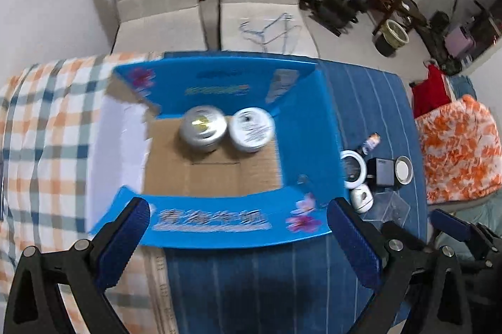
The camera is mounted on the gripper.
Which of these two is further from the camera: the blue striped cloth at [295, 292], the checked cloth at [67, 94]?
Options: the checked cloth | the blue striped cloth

the checked cloth

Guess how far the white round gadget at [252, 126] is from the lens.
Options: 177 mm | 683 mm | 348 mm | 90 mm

348 mm

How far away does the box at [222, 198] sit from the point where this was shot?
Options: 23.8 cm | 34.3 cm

34.3 cm

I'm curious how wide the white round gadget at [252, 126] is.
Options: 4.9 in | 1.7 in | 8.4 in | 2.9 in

2.9 in

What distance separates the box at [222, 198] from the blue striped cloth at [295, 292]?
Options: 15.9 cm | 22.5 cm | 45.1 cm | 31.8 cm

22.5 cm

